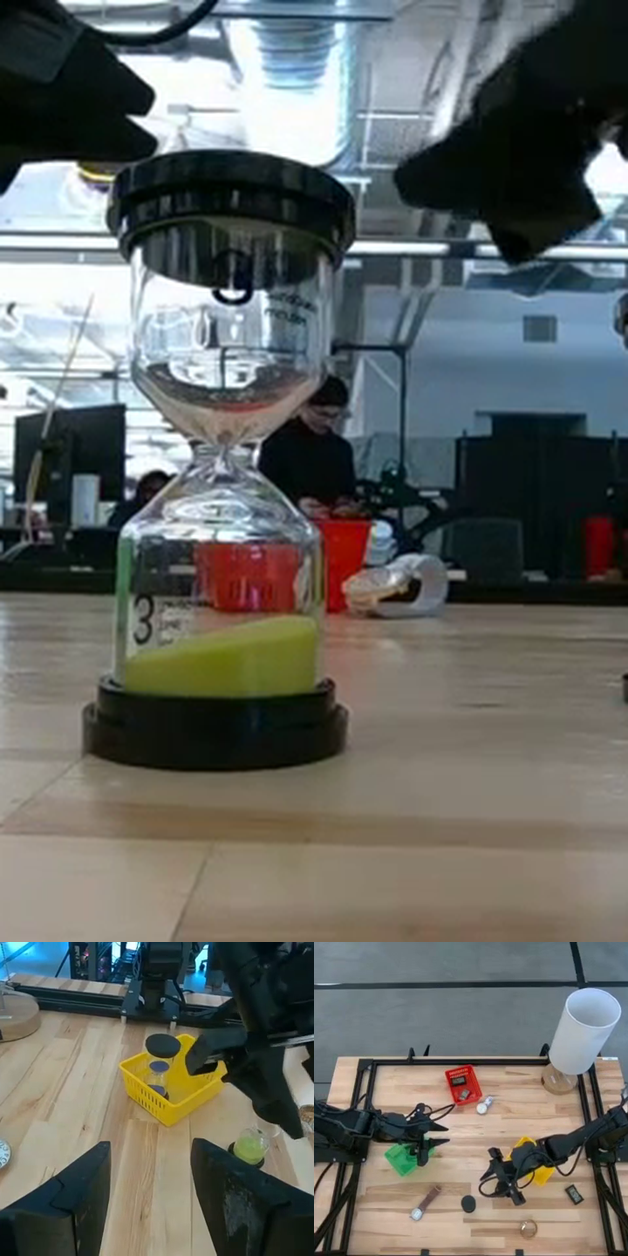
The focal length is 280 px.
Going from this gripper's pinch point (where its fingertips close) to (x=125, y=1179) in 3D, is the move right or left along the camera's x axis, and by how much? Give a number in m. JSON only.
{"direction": "left", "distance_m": 0.036}

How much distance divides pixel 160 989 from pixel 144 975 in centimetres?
4.4

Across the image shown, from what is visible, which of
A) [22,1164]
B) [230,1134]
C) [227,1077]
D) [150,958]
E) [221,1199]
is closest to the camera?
[221,1199]

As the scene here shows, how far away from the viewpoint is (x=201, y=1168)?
9.7 centimetres

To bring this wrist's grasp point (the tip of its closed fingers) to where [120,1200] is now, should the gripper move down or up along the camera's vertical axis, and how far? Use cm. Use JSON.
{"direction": "down", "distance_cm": 9.4}

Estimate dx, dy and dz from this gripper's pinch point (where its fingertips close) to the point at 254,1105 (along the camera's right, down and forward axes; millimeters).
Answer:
(89, -14, 158)

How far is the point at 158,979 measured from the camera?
1.886ft

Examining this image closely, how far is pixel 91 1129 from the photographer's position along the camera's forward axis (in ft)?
1.26

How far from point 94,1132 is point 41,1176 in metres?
0.09

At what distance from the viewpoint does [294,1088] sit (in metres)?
0.51

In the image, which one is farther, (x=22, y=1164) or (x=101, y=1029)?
(x=101, y=1029)

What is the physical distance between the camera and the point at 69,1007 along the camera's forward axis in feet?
2.01

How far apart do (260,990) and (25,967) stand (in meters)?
3.37

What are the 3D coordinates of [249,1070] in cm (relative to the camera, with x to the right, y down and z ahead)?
(7.6, -2.3, 24.4)

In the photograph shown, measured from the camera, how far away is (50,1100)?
0.41m

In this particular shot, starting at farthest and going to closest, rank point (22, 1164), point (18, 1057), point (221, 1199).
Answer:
1. point (18, 1057)
2. point (22, 1164)
3. point (221, 1199)

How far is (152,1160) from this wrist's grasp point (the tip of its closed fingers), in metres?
0.26

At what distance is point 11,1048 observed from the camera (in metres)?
0.50

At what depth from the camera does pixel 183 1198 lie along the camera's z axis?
328 mm

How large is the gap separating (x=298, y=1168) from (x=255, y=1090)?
0.19m

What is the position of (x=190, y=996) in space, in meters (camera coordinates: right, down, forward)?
(0.083, -0.260, 0.732)

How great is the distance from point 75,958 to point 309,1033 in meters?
2.37

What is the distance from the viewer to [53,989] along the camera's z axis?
26.10 inches

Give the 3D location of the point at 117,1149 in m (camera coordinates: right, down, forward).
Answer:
(-0.052, 0.066, 0.365)

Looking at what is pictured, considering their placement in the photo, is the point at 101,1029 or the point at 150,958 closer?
the point at 150,958

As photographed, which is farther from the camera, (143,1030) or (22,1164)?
(143,1030)

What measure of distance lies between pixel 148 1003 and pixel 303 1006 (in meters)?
0.41
